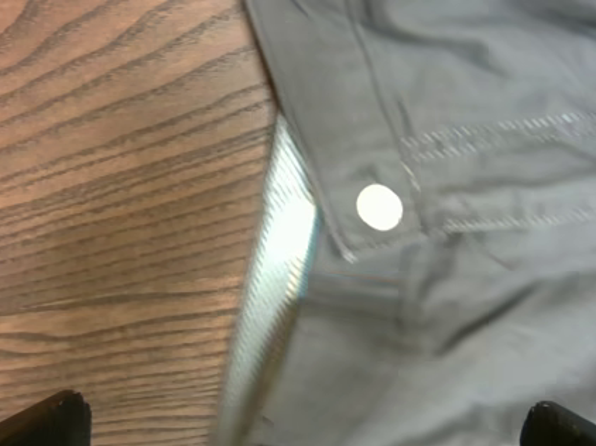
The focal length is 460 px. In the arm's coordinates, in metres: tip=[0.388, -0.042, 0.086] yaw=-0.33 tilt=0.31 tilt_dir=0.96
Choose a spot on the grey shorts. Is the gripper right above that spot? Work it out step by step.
Grey shorts: at (531, 274)
Where the gripper would land: (286, 300)
Error right in the image ≈ 0.104 m
Error up in the image ≈ 0.010 m
Image right, in the arm's axes = (cos(yaw), sin(yaw)) = (cos(-0.33), sin(-0.33)) = (0.946, -0.324)
Image up, in the arm's axes = (-sin(yaw), cos(yaw)) = (0.324, 0.946)
Move = error right × image right + error up × image up = 0.104 × (0.946, -0.324) + 0.010 × (0.324, 0.946) = (0.102, -0.024) m
Goal = tip + move = (0.388, -0.042) + (0.102, -0.024) = (0.490, -0.066) m
Distance to move = √(0.102² + (-0.024)²) = 0.105 m
Lined up (within 0.02 m)? 0.105 ≥ 0.02, so no
